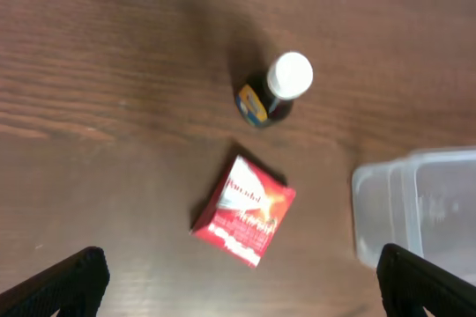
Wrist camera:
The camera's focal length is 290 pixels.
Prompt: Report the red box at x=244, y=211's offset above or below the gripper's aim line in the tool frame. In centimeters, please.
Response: For the arm to point straight at the red box at x=244, y=211, its up/down shift in gripper coordinates is 9.1 centimeters down.

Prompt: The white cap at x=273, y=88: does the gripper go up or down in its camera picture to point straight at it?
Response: It has to go up to point at the white cap at x=273, y=88.

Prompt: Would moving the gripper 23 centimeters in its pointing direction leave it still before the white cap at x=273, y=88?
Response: no

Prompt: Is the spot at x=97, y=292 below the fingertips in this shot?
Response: Yes.

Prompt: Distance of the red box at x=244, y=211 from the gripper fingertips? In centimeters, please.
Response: Approximately 17.5 centimeters.

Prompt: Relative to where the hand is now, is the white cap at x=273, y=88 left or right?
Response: Looks like right.

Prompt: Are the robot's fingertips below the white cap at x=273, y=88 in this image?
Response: Yes.

